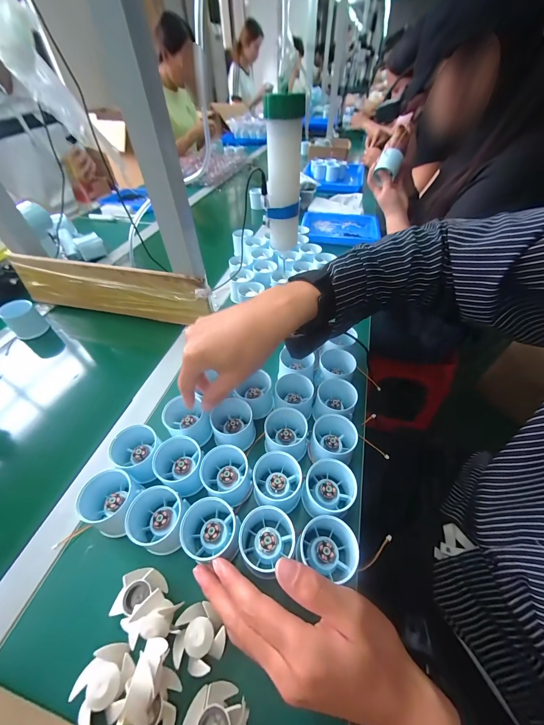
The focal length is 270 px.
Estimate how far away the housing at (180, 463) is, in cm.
31.6
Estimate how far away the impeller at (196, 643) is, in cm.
23.1
